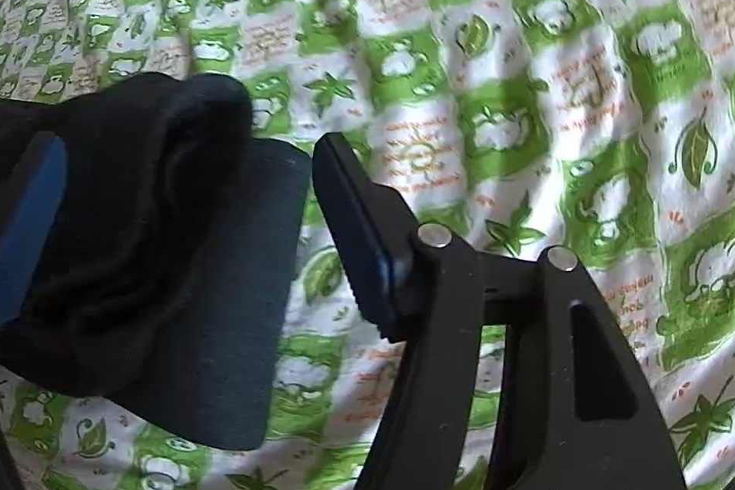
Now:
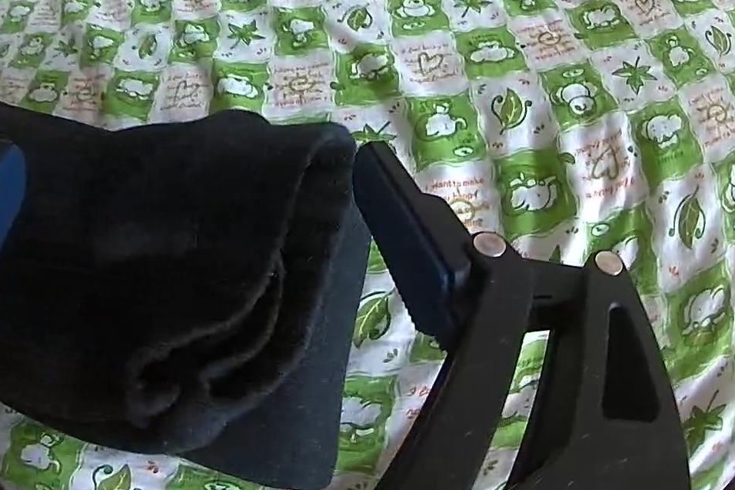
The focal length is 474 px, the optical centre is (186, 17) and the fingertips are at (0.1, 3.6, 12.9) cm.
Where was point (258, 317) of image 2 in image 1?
[141, 263]
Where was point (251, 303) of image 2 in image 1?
[125, 249]
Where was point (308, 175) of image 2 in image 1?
[186, 126]
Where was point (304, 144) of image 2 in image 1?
[174, 98]
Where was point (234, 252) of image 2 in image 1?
[111, 201]
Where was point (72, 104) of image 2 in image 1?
[75, 91]
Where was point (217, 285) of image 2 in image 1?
[96, 231]
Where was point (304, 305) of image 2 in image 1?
[185, 253]
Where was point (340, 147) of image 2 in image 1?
[221, 100]
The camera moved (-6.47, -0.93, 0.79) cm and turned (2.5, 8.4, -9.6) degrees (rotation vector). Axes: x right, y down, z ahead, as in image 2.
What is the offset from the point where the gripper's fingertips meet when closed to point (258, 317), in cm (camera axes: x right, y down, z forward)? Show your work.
Same point in image 1: (141, 263)
Lens distortion: too large to triangulate
Depth by eye ≈ 11.1 cm
Right of the camera ≈ 2.0 cm
Down from the camera ≈ 8.3 cm
From the fingertips = (right, down, depth) - fingertips = (2.0, 8.3, 11.1) - (0.1, 3.6, 12.9) = (1.9, 4.7, -1.8) cm
Between the fingers? no
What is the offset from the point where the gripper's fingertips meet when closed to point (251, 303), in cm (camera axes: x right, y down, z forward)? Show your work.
Same point in image 1: (125, 249)
Lens distortion: too large to triangulate
Depth by eye ≈ 11.0 cm
Right of the camera ≈ 1.7 cm
Down from the camera ≈ 7.7 cm
From the fingertips = (right, down, depth) - fingertips = (1.7, 7.7, 11.0) - (0.1, 3.6, 12.9) = (1.6, 4.1, -1.9) cm
Between the fingers? no
